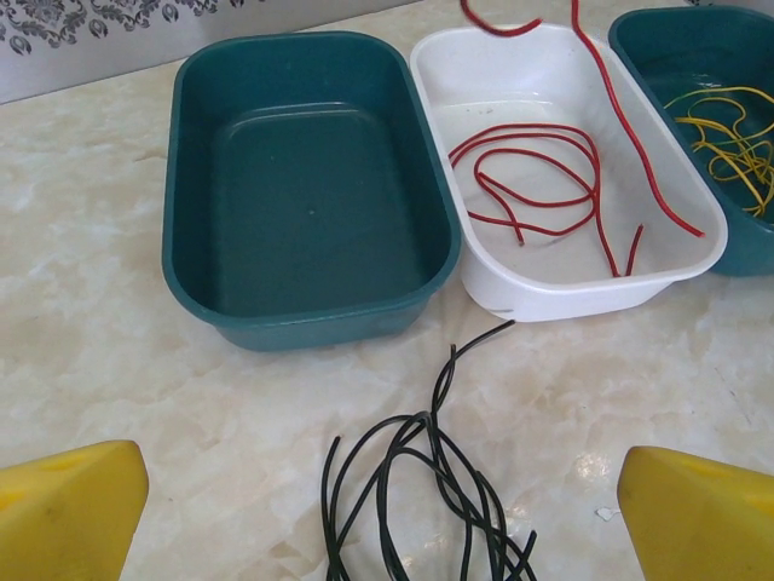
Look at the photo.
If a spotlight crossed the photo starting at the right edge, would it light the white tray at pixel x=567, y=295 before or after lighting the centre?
before
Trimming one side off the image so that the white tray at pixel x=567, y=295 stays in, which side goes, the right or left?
left
